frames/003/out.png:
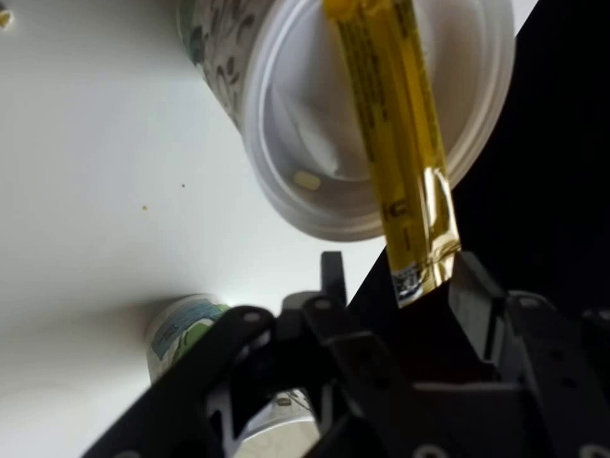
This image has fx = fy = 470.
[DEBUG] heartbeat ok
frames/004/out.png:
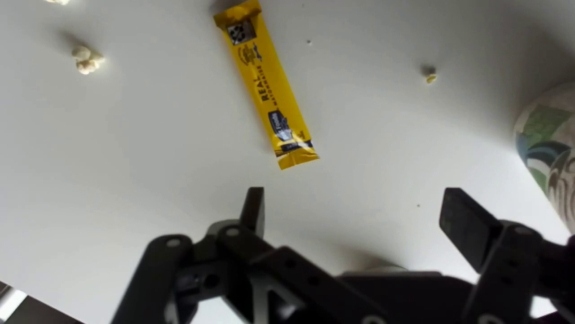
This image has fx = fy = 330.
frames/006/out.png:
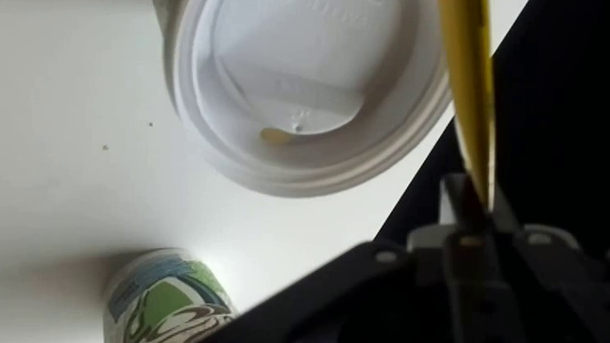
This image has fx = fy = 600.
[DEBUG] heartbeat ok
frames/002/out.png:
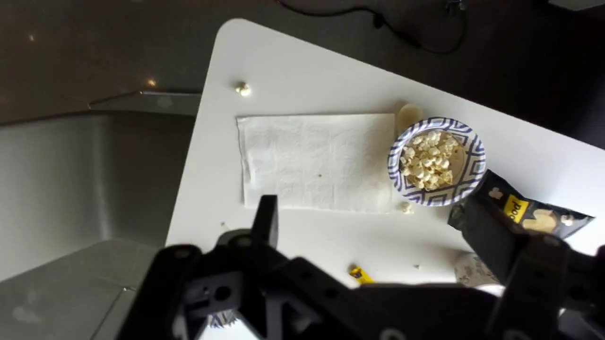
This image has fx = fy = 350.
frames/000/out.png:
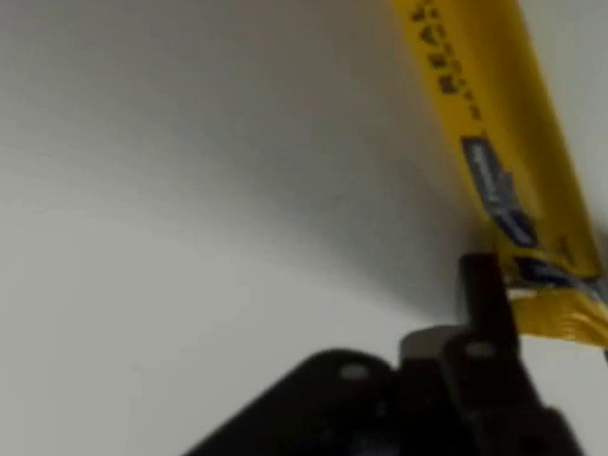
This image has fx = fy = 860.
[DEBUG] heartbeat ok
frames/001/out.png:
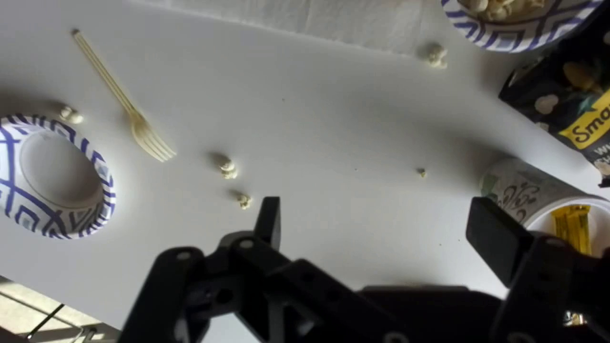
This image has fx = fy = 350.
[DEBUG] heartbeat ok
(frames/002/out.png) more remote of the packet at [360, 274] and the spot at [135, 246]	The spot at [135, 246].
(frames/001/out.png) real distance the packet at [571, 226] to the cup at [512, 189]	6 cm.
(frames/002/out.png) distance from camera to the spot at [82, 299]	185 cm.
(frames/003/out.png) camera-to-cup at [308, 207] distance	14 cm.
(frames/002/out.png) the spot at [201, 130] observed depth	65 cm.
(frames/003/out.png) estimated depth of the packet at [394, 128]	14 cm.
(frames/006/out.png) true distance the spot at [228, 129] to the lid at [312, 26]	4 cm.
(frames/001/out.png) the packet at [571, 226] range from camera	29 cm.
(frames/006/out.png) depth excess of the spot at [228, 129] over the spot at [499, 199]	3 cm.
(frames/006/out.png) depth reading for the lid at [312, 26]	18 cm.
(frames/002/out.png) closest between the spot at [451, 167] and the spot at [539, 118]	The spot at [451, 167].
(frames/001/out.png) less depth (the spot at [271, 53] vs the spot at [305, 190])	The spot at [271, 53].
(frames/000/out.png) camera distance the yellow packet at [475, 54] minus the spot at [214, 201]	-4 cm.
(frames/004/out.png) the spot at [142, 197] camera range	27 cm.
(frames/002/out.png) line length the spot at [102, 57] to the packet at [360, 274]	146 cm.
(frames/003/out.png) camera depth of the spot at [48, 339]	26 cm.
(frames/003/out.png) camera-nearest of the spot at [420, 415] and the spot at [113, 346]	The spot at [420, 415].
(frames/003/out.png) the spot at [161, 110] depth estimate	22 cm.
